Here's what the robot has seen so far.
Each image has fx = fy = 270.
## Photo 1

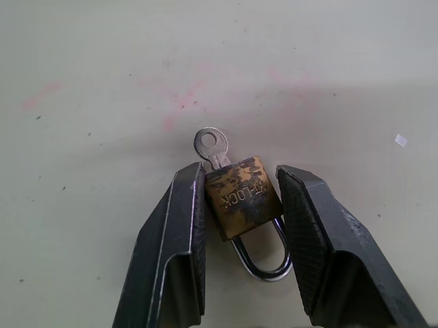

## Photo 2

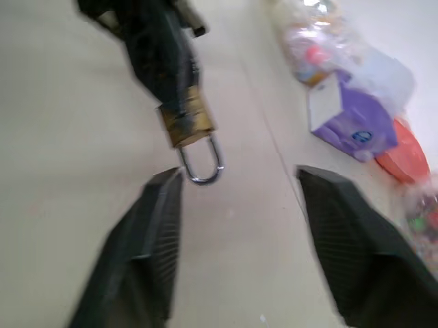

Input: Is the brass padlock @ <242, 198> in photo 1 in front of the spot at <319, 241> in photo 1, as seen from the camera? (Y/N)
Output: N
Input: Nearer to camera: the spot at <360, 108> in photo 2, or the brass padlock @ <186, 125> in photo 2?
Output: the brass padlock @ <186, 125> in photo 2
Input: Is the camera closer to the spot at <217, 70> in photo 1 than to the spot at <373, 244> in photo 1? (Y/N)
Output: N
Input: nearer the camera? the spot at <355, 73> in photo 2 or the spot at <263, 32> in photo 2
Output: the spot at <355, 73> in photo 2
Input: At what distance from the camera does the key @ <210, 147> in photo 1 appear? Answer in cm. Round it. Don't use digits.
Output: eleven centimetres
